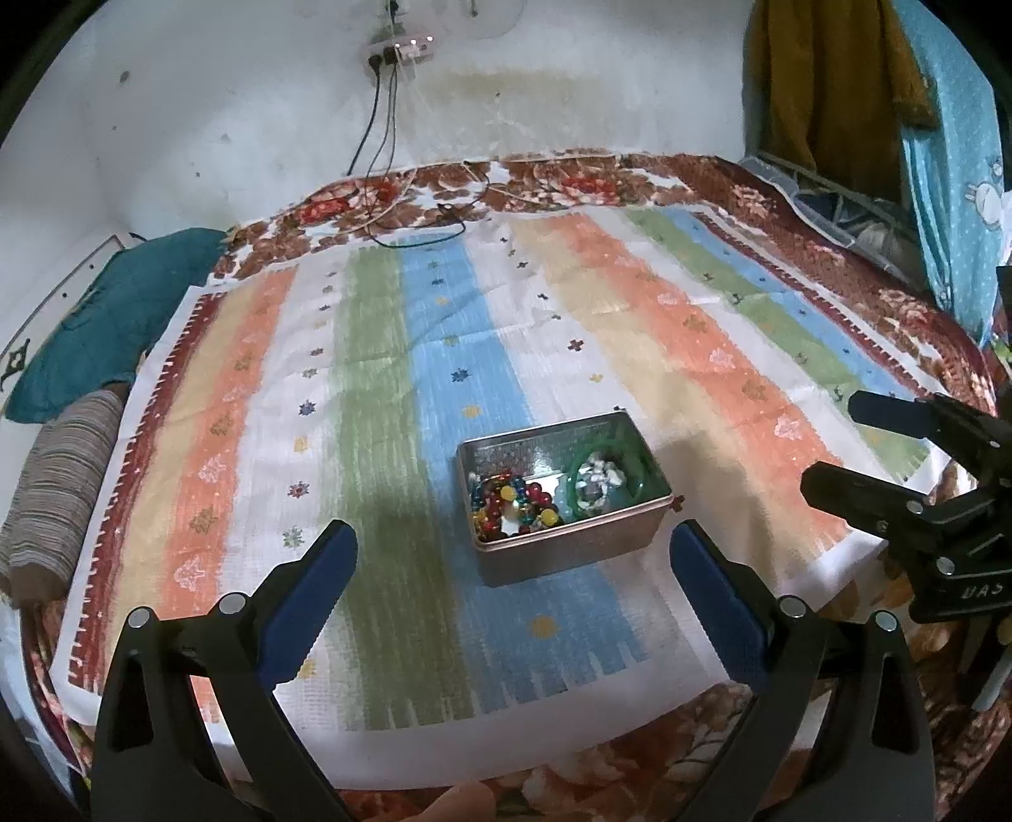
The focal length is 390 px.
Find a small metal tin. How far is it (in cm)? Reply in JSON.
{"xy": [543, 452], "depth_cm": 31.9}
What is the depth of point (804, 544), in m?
0.26
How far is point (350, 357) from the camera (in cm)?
46.6
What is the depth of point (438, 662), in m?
0.23
